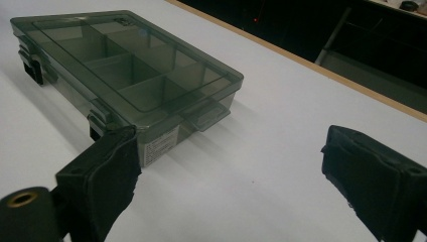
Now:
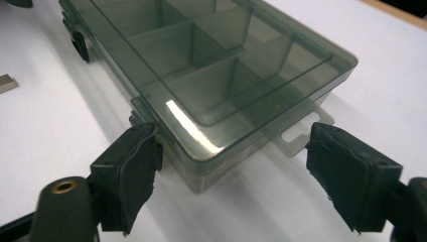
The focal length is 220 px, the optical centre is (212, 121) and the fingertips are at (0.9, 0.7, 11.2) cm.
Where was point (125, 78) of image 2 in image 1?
[84, 88]
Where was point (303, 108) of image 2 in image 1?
[209, 104]
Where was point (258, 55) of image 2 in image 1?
[180, 75]
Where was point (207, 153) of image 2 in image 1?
[146, 125]
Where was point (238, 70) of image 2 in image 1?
[167, 84]
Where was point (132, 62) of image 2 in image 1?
[89, 77]
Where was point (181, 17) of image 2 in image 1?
[123, 50]
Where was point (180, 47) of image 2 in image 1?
[124, 71]
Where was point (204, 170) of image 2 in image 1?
[145, 138]
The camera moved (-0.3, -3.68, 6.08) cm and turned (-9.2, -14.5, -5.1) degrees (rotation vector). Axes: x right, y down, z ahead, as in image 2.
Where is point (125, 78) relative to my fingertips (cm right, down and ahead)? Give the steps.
In image 1: (84, 88)
Lens distortion: small
With the camera's turn undone = (84, 88) rotated by (9.2, 14.5, 5.1) degrees = (151, 48)
Parallax in y = 48 - 78 = -30 px
Pixels from centre = 48 - 121 = -73 px
Depth = (focal length * move down - pixels from centre * move ahead) / parallax = (220 * (-3.68) - (-73) * 6.08) / (-30) = (-809.6 - (-443.84)) / (-30) = -365.76 / (-30) = 12.2 cm
Right of the camera = (x - centre x) * depth / focal length = (125 - 212) * 12.2 / 220 = -4.8 cm
Down from the camera = (y - centre y) * depth / focal length = (78 - 121) * 12.2 / 220 = -2.4 cm
From the fingertips = (right, down, depth) - fingertips = (-4.8, -2.4, 12.2) - (0.9, 0.7, 11.2) = (-5.7, -3.1, 1.0) cm
Between the fingers? no
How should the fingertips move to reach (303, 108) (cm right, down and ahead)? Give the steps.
In image 1: (209, 104)
Lens distortion: small
With the camera's turn undone = (209, 104) rotated by (9.2, 14.5, 5.1) degrees = (270, 69)
Parallax in y = 69 - 108 = -39 px
Pixels from centre = 69 - 121 = -52 px
Depth = (focal length * move down - pixels from centre * move ahead) / parallax = (220 * (-3.68) - (-52) * 6.08) / (-39) = (-809.6 - (-316.16)) / (-39) = -493.44 / (-39) = 12.7 cm
Right of the camera = (x - centre x) * depth / focal length = (303 - 212) * 12.7 / 220 = 5.3 cm
Down from the camera = (y - centre y) * depth / focal length = (108 - 121) * 12.7 / 220 = -0.8 cm
From the fingertips = (right, down, depth) - fingertips = (5.3, -0.8, 12.7) - (0.9, 0.7, 11.2) = (4.4, -1.5, 1.5) cm
Between the fingers? no
